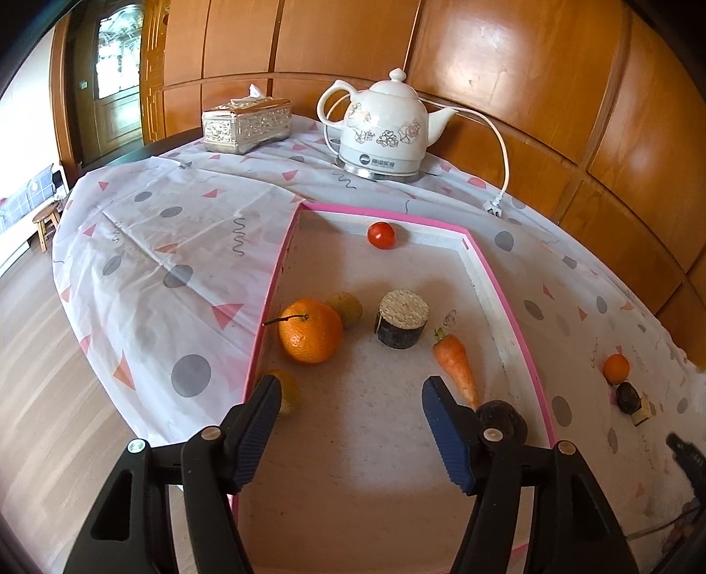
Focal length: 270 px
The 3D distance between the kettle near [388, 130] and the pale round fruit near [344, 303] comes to 31 cm.
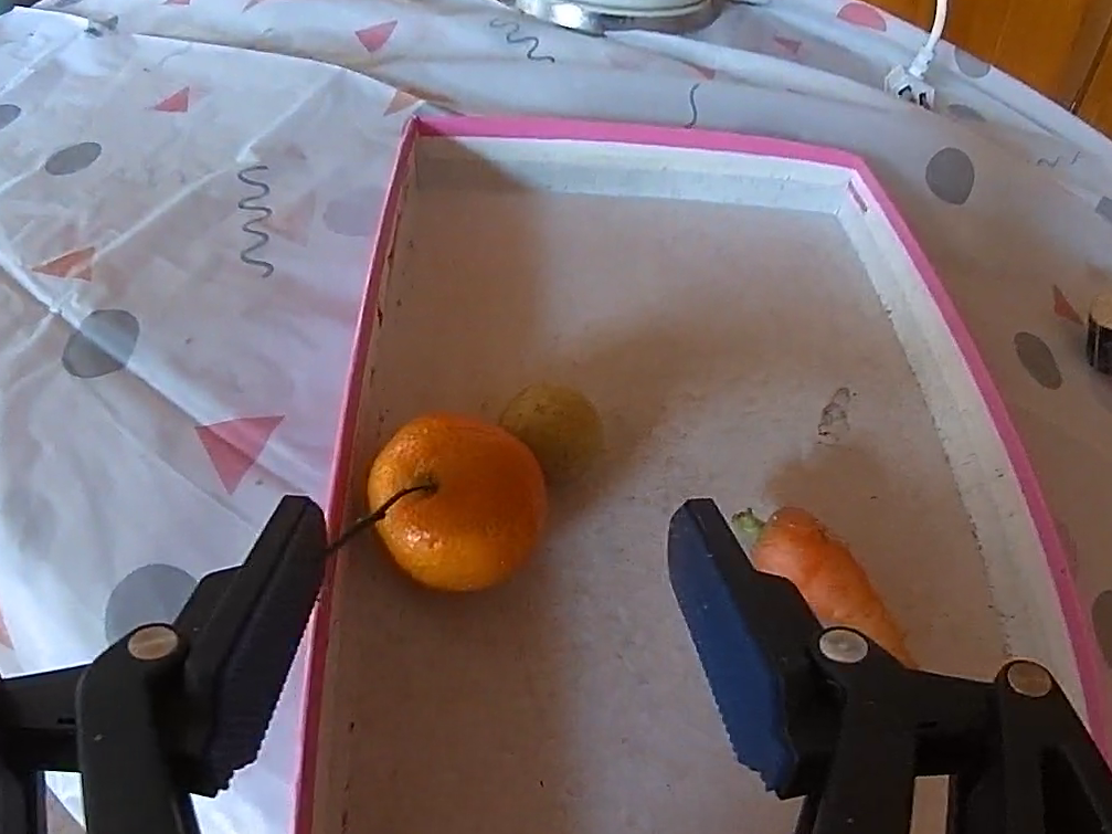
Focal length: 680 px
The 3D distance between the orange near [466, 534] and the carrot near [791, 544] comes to 8 cm.
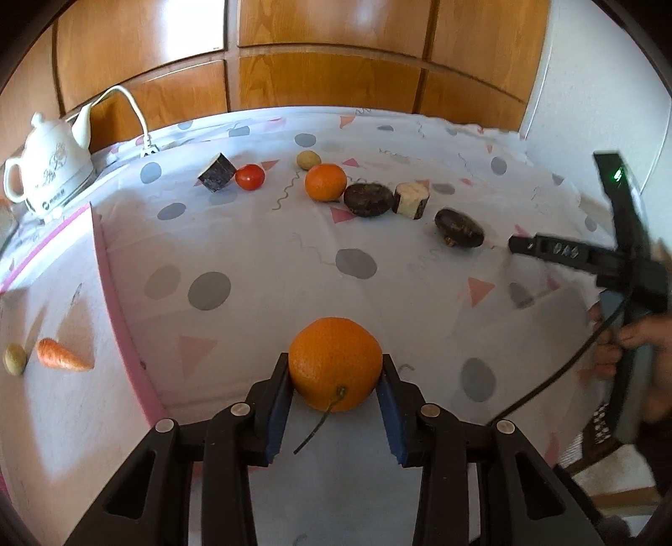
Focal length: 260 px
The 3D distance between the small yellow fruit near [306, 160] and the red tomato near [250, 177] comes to 7 cm.
